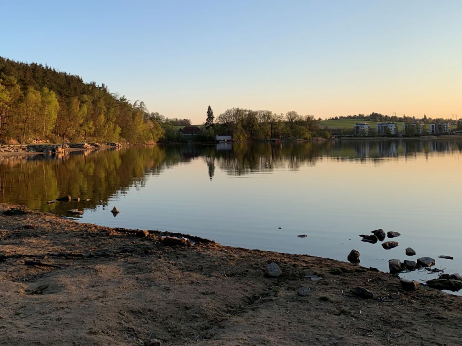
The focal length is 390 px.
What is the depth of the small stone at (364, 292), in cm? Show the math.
Endpoints: (353, 289), (373, 297)
Physical size ≈ 42.6 cm
Apparent size = sqrt((373 - 353)^2 + (297 - 289)^2) = 22 px
Distance from the camera = focal length * physical size / apparent size = 390 * 42.6 / 22 = 755.2 cm
